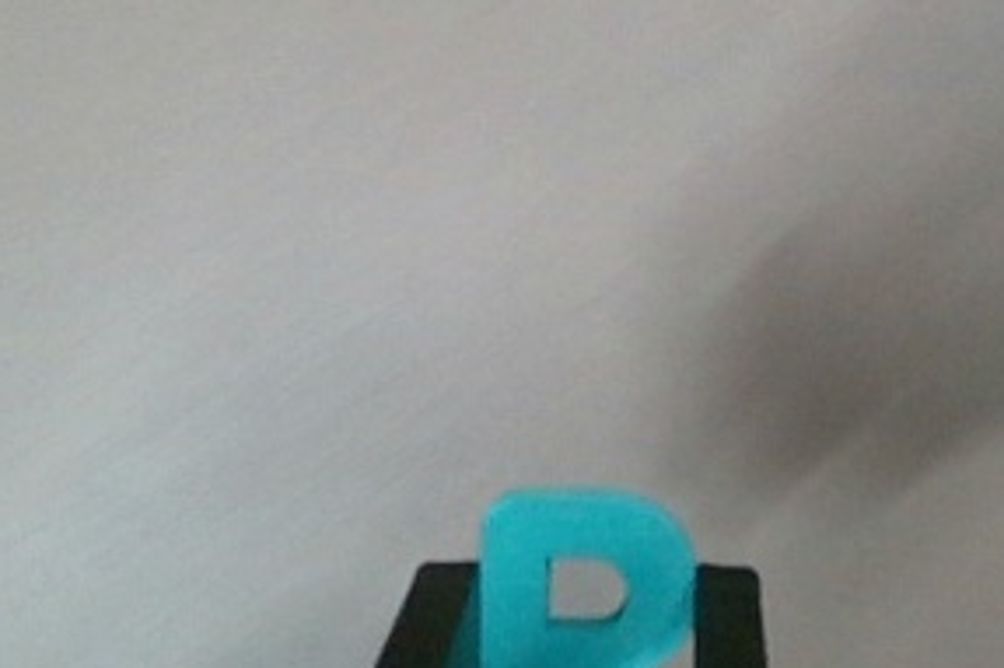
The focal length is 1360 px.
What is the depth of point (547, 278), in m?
0.20
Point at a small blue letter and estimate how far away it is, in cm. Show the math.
Location: (543, 666)
Opposite edges: (481, 643), (680, 643)
Size in pixels = 680 - 481 = 199 px
Real size: about 2.2 cm
Depth = focal length * real size / size in pixels = 1360 * 2.2 / 199 = 15.0 cm
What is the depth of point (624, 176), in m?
0.20
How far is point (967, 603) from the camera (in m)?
0.20
